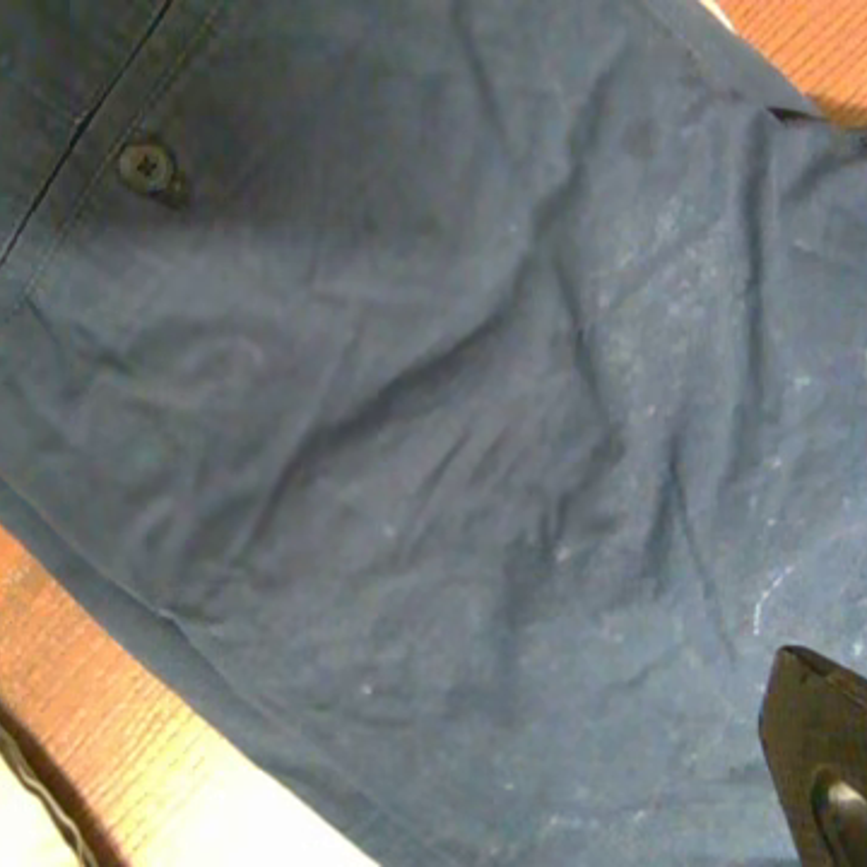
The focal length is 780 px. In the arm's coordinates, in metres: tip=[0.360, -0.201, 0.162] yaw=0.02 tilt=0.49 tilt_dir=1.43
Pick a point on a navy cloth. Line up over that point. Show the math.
Navy cloth: pixel (504, 381)
Going straight down, the gripper lands at: (333, 567)
Offset right in the image ≈ 0.054 m
Offset up in the image ≈ 0.059 m
Image right, in the arm's axes = (cos(yaw), sin(yaw)) = (cos(0.02), sin(0.02)) = (1.000, 0.020)
Image up, in the arm's axes = (-sin(yaw), cos(yaw)) = (-0.020, 1.000)
Move = offset right × image right + offset up × image up = 0.054 × (1.000, 0.020) + 0.059 × (-0.020, 1.000) = (0.053, 0.060) m
New position = tip + move = (0.360, -0.201) + (0.053, 0.060) = (0.413, -0.141) m
Distance to move = √(0.053² + 0.060²) = 0.080 m
Lined up to begin with (within 0.02 m)? 0.080 ≥ 0.02, so no
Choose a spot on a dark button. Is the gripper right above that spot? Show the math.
Dark button: pixel (145, 157)
Going straight down, the gripper lands at: (333, 567)
Offset right in the image ≈ -0.058 m
Offset up in the image ≈ 0.125 m
Image right, in the arm's axes = (cos(yaw), sin(yaw)) = (cos(0.02), sin(0.02)) = (1.000, 0.020)
Image up, in the arm's axes = (-sin(yaw), cos(yaw)) = (-0.020, 1.000)
Move = offset right × image right + offset up × image up = -0.058 × (1.000, 0.020) + 0.125 × (-0.020, 1.000) = (-0.061, 0.124) m
New position = tip + move = (0.360, -0.201) + (-0.061, 0.124) = (0.299, -0.077) m
Distance to move = √((-0.061)² + 0.124²) = 0.138 m
Lined up (within 0.02 m)? 0.138 ≥ 0.02, so no
